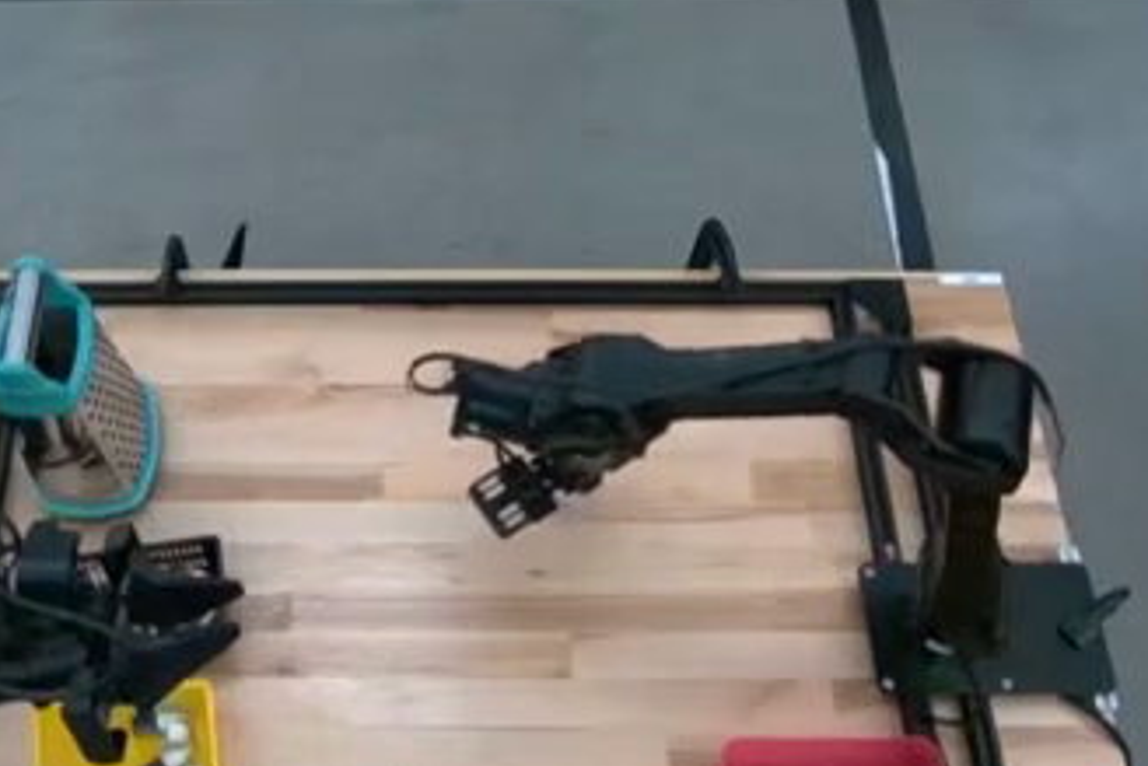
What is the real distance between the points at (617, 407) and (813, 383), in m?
0.132
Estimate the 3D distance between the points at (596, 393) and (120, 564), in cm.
35.5
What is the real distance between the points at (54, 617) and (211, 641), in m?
0.096
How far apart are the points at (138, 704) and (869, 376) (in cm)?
49.4
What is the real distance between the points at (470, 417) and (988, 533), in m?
0.385
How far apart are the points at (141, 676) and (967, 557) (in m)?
0.611
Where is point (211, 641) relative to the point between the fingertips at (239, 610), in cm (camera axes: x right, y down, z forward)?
-1.4, 1.6, -2.3
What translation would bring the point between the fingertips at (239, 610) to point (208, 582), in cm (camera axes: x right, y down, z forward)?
-2.3, -1.6, 1.6
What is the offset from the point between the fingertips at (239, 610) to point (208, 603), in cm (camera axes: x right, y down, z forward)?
-2.5, -0.1, 2.3
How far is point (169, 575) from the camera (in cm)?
74.1
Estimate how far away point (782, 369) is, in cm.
72.6
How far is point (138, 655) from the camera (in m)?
0.679
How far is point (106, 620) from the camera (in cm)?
71.6
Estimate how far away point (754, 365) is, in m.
0.739
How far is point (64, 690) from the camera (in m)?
0.644
